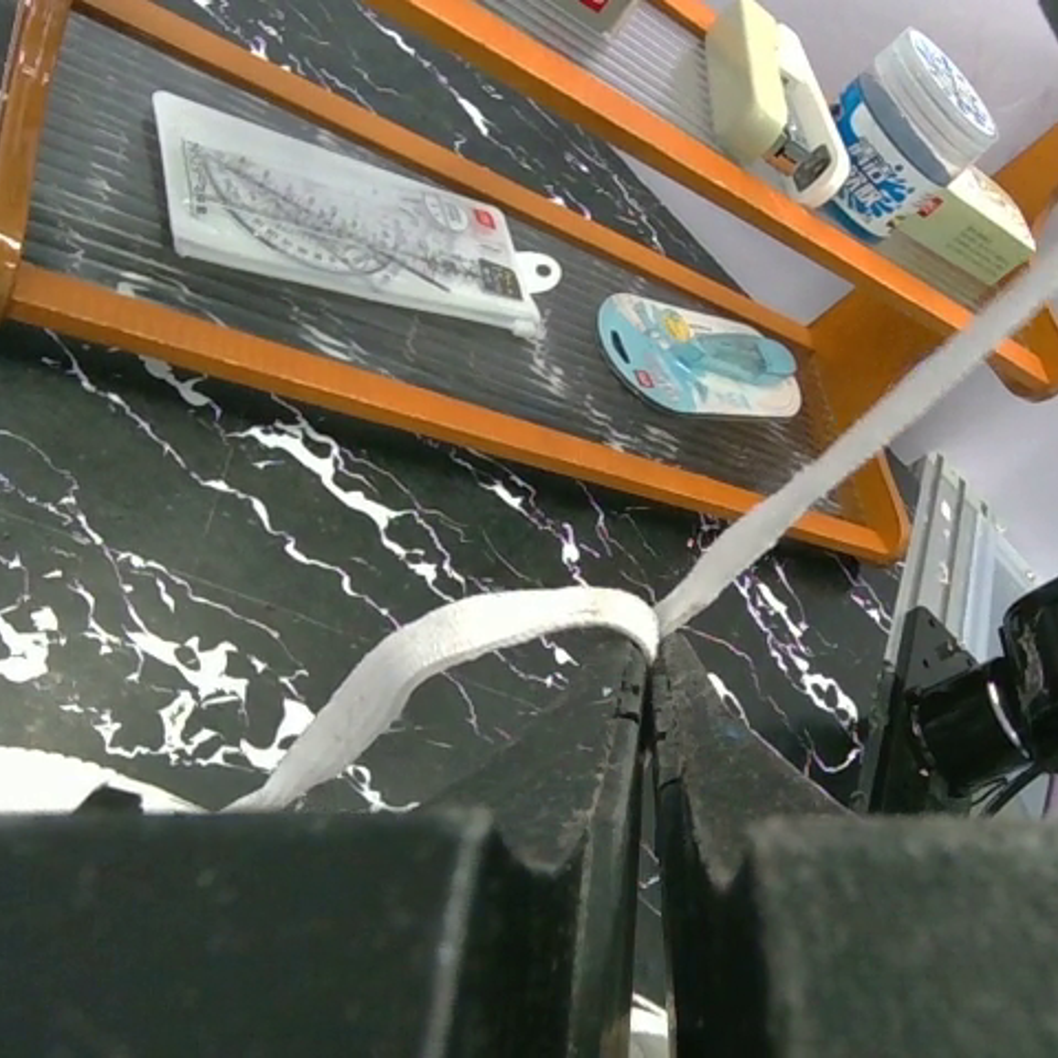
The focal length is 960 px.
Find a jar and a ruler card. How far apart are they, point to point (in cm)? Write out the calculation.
Jar: at (911, 111), depth ≈ 40.5 cm
Ruler card: at (340, 212), depth ≈ 41.6 cm
Gap in the image plane ≈ 25.1 cm
Depth gap = 41.6 − 40.5 = 1.1 cm
Straight-line distance = √(gap in the image plane² + depth gap²) = √(25.1² + 1.1²) = 25.1 cm
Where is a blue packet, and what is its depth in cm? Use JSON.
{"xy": [697, 351], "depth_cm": 55.5}
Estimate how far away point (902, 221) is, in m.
0.488
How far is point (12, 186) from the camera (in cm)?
29.7
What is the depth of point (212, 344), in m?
0.338
